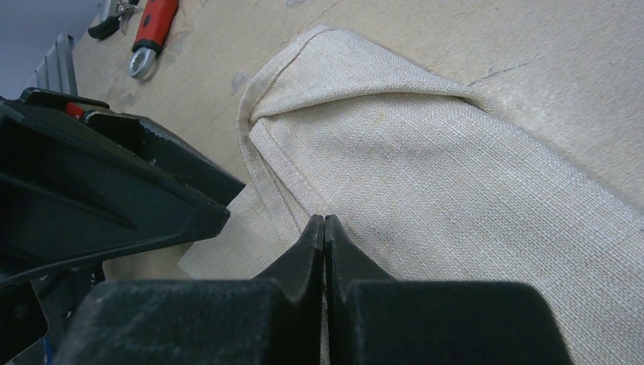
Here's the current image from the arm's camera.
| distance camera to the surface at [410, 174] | 0.14 m |
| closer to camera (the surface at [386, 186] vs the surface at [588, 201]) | the surface at [588, 201] |
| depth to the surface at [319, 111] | 0.16 m |
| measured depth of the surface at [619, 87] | 0.12 m |
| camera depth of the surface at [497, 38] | 0.14 m |
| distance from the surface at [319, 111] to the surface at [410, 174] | 0.05 m |
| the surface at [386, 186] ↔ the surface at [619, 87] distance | 0.09 m |
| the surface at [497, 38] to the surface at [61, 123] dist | 0.17 m |
